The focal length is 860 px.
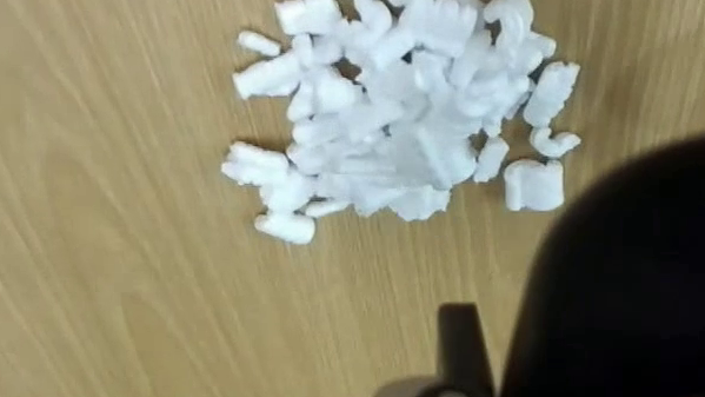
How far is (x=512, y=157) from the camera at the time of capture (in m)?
0.434

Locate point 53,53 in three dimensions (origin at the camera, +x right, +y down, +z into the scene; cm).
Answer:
(-12.1, -5.8, 36.4)

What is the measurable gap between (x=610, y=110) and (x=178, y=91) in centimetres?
20.4

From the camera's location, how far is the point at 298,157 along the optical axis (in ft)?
1.353

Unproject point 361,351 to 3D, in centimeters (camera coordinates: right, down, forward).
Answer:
(0.6, 9.7, 53.8)

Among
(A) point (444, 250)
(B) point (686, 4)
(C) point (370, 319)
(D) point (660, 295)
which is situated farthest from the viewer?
(C) point (370, 319)

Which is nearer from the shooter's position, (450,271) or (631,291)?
(631,291)

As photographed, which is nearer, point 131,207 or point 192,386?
point 131,207

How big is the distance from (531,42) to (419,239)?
0.132 metres

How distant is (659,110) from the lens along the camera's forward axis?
42.3 cm

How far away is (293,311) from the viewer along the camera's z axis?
1.645ft

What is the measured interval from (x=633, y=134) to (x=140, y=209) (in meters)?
0.248

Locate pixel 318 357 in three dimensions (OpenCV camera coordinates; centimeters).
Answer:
(-2.1, 10.0, 53.6)

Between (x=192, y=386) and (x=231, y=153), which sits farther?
(x=192, y=386)

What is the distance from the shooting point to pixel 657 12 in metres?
0.384

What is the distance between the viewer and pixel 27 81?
14.67 inches

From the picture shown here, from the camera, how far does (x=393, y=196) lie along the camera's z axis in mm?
431

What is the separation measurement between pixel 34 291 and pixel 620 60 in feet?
1.041

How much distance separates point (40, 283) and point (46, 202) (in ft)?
0.196

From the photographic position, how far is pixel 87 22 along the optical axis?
0.357m

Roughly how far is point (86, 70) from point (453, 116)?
15.9 centimetres

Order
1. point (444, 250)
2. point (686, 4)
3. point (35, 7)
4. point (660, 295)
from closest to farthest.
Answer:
point (660, 295) < point (35, 7) < point (686, 4) < point (444, 250)

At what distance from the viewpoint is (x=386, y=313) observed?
20.21 inches
